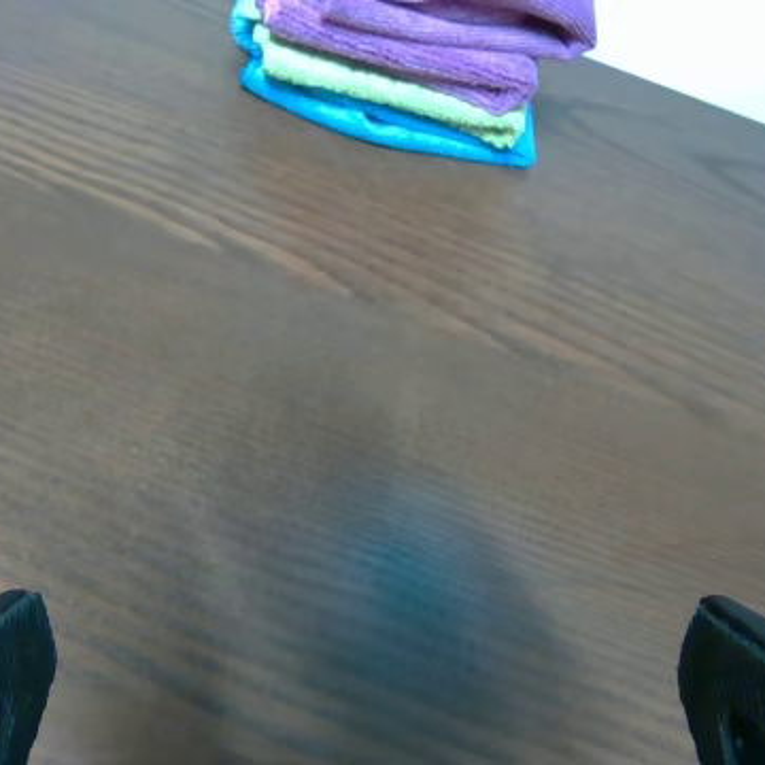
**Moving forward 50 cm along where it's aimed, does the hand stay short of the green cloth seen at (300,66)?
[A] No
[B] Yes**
[A]

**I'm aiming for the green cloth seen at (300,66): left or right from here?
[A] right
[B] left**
[B]

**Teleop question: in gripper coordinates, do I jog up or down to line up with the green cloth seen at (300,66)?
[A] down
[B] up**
[B]

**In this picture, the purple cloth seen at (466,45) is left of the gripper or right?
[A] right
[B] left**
[A]

